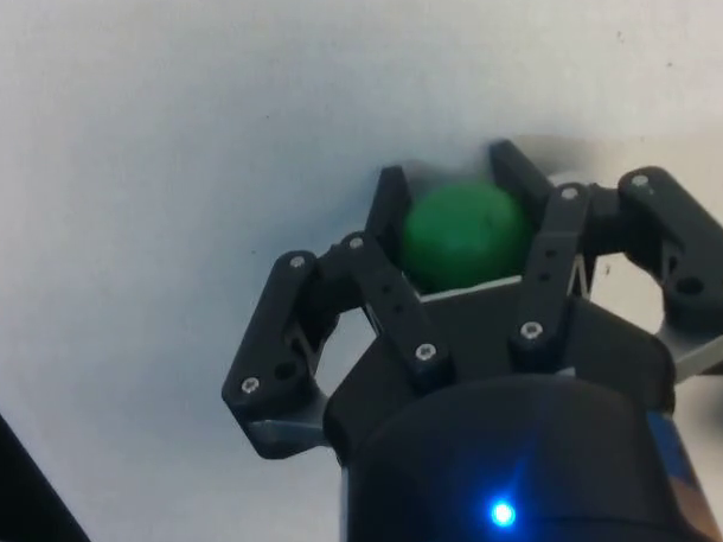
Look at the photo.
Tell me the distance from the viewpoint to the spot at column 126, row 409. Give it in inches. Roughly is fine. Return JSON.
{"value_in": 15}
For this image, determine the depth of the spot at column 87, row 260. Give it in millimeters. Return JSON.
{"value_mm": 300}
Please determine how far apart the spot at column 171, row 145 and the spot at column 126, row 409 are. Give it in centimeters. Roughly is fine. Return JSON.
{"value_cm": 17}
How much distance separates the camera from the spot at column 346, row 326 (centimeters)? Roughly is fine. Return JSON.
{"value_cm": 32}
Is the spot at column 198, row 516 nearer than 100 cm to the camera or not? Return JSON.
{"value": true}
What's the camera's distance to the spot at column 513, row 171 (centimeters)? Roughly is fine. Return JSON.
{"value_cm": 23}
